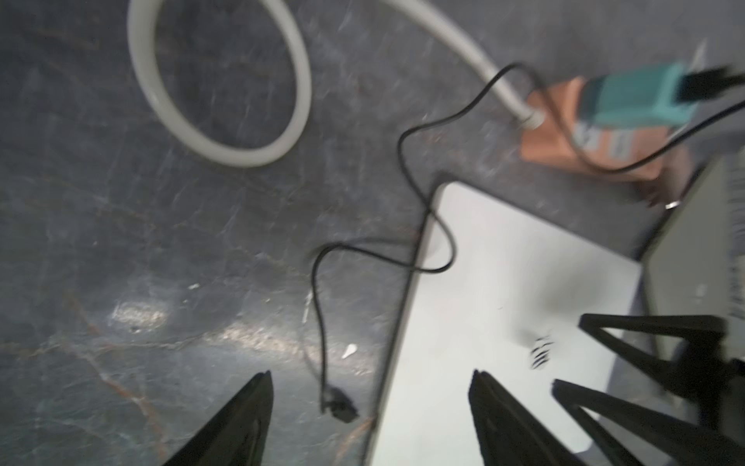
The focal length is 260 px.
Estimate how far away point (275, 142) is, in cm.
13.5
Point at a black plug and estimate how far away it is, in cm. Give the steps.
Location: (340, 403)
Opposite edges: (325, 391), (354, 420)
Size in pixels = √((354 − 325)² + (420 − 391)²) = 41 px
Physical size ≈ 2.9 cm
Distance from the camera = focal length × physical size / size in pixels = 260 × 2.9 / 41 = 18.4 cm
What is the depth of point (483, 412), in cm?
8.4
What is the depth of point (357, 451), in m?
0.188
